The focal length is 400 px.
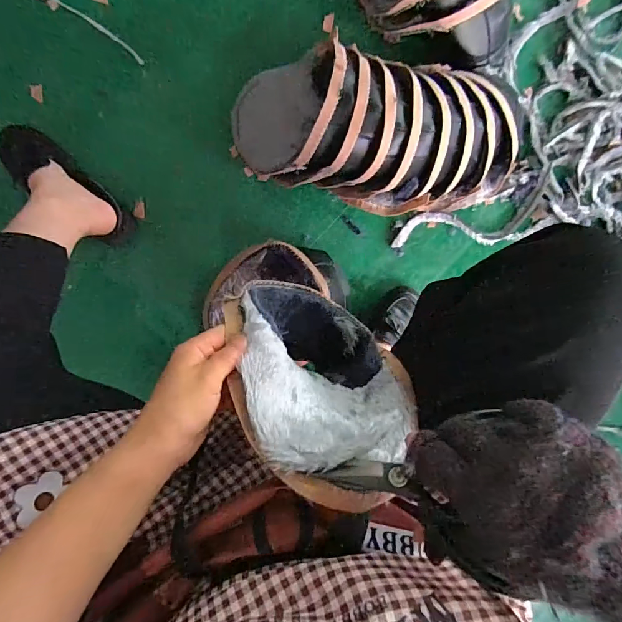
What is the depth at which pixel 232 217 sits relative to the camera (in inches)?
26.99

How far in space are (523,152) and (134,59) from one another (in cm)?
67.4

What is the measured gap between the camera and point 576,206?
0.721 m

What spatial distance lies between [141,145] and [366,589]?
673 mm

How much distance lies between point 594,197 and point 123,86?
836 millimetres

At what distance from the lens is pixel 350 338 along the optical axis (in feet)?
1.455

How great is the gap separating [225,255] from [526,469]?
0.582m

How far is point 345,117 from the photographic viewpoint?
53.2 cm

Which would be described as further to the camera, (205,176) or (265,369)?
(205,176)

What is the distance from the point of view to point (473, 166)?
2.040ft

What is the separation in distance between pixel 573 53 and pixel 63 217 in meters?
0.872

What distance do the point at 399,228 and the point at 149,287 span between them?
43.5 centimetres

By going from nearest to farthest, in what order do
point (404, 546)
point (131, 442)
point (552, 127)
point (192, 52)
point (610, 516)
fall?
1. point (610, 516)
2. point (131, 442)
3. point (404, 546)
4. point (192, 52)
5. point (552, 127)

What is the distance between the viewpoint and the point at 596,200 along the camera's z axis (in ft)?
2.381

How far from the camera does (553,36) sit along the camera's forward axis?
2.306ft

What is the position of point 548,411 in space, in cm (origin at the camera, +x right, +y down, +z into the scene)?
(14.2, 6.0, 23.8)

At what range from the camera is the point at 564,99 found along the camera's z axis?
0.720 m

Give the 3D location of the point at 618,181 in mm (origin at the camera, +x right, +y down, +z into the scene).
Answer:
(557, -235, 722)

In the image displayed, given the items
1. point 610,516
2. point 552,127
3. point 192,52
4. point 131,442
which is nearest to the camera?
point 610,516

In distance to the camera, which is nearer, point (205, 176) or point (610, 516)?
point (610, 516)

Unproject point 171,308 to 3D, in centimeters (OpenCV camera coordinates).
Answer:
(-23.6, -0.5, 67.4)

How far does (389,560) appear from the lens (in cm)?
25.2

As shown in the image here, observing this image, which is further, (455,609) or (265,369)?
(265,369)
